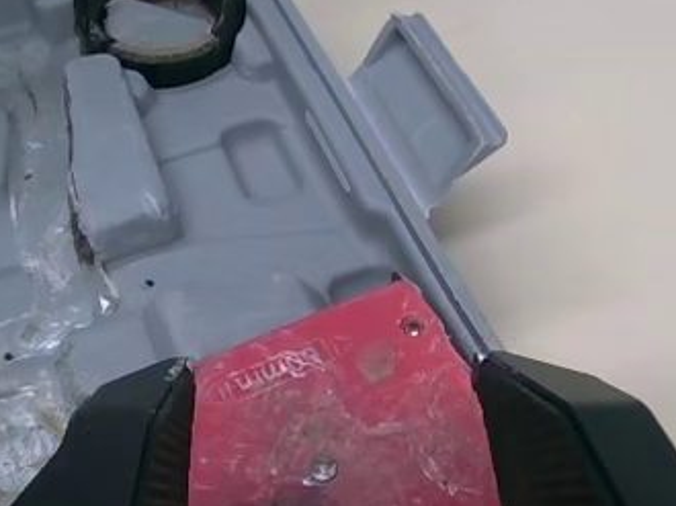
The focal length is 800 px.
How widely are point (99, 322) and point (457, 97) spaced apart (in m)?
0.082

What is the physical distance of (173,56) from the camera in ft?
0.643

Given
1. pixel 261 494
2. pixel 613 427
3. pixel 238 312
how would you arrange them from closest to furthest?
1. pixel 613 427
2. pixel 261 494
3. pixel 238 312

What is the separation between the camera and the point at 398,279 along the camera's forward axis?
16.1 centimetres

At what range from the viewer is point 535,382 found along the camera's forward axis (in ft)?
0.311

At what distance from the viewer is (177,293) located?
15.5 centimetres

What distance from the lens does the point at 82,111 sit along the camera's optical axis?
0.595 feet

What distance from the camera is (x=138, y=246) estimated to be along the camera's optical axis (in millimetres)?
167

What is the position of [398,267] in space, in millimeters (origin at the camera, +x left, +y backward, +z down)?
(-12, -162, 3)

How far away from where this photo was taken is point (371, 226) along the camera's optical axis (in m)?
0.166

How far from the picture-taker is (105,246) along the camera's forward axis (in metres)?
0.165

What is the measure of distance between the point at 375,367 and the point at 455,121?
0.052 meters

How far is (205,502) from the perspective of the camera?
12.2cm

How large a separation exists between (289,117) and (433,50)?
3.8 centimetres

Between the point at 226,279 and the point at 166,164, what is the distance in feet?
0.120

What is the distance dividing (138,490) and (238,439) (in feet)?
0.204

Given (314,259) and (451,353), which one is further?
(314,259)

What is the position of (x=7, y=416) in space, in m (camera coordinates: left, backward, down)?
(0.062, -0.146, 0.031)

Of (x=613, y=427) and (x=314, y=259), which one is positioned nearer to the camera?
(x=613, y=427)

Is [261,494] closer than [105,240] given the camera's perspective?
Yes

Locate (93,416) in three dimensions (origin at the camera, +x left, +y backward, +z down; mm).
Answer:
(26, -83, 17)

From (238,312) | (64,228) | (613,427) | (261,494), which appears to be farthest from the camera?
(64,228)

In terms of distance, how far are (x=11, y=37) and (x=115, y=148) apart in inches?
2.32
